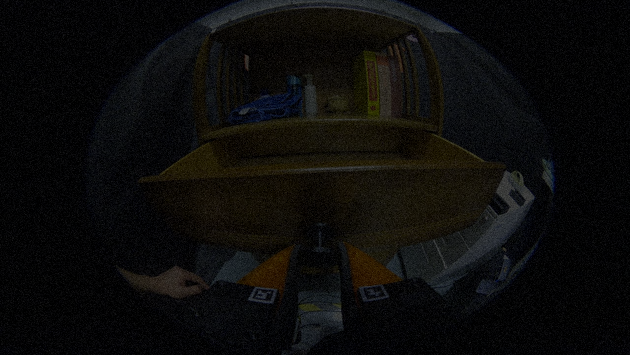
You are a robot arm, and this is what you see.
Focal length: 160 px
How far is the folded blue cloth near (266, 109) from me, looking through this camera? Measured from the camera, the folded blue cloth near (266, 109) is 34.3 cm away.
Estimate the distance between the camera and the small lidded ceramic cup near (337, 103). Relative to the camera, the small lidded ceramic cup near (337, 103) sits at a depth of 49.7 cm.
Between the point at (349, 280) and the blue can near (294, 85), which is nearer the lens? Of the blue can near (294, 85) and the point at (349, 280), the shallower in depth is the point at (349, 280).
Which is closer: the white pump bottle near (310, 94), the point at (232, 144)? Between the white pump bottle near (310, 94) and the point at (232, 144), the lens is nearest to the point at (232, 144).
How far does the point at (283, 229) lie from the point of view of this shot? The camera is separated from the point at (283, 229) by 14.6 cm.
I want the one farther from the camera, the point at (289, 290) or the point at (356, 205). Between the point at (356, 205) and the point at (289, 290), the one that lies farther from the camera is the point at (356, 205).
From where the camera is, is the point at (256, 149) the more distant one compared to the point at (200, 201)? Yes
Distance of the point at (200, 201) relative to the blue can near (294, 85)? Between the blue can near (294, 85) and the point at (200, 201), the distance is 54.5 cm.
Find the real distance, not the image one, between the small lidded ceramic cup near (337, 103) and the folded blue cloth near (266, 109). From the small lidded ceramic cup near (337, 103) to the folded blue cloth near (266, 109) it is 27.2 cm.
